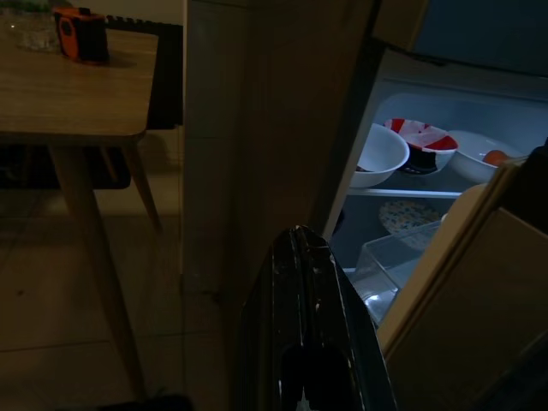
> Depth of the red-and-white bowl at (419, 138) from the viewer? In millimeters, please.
The red-and-white bowl at (419, 138) sits about 608 mm away.
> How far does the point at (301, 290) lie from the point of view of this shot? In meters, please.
About 0.075 m from the camera.
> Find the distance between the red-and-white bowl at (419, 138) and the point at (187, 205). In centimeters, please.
Around 59.8 cm.
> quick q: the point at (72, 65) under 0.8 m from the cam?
yes
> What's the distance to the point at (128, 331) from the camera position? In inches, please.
The camera is 27.5 in from the point at (128, 331).
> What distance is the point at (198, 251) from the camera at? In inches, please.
I'd estimate 40.7 in.
